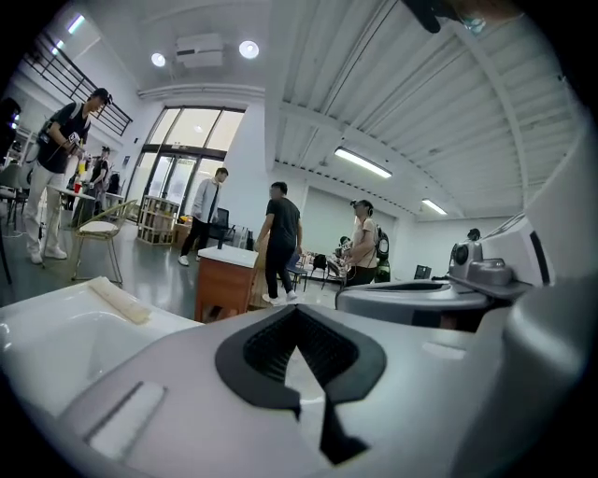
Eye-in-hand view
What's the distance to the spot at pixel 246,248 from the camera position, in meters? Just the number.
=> 3.372
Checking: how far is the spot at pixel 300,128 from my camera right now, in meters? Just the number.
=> 2.166
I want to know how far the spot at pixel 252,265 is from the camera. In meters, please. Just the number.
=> 0.955
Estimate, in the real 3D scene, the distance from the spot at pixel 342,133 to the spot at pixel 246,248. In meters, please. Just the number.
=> 3.096
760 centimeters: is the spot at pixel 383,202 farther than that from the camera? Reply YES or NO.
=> NO
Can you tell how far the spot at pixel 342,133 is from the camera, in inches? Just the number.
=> 69.7
